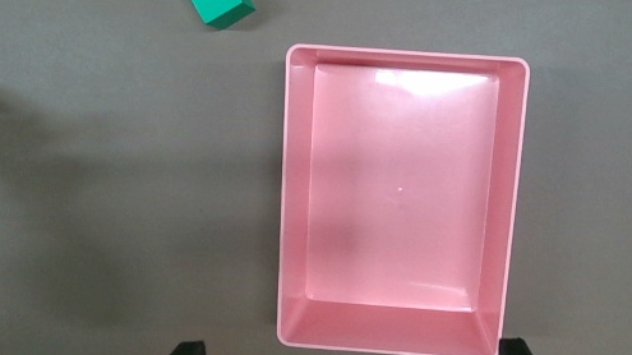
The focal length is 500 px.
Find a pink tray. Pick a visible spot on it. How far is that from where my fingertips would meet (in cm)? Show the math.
Where the fingertips would meet: pixel (353, 346), depth ≈ 16.4 cm
Pink tray: pixel (404, 139), depth ≈ 60.3 cm
Forward = object depth - fingertip depth = 60.3 - 16.4 = 43.9 cm
Right of the fingertips ≈ 3.2 cm
Down from the fingertips ≈ -9.2 cm
Distance = √(forward² + right² + down²) = √(43.9² + 3.2² + (-9.2)²) = 45.0 cm
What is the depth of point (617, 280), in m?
0.616
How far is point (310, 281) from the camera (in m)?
0.636
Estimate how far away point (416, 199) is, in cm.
61.3
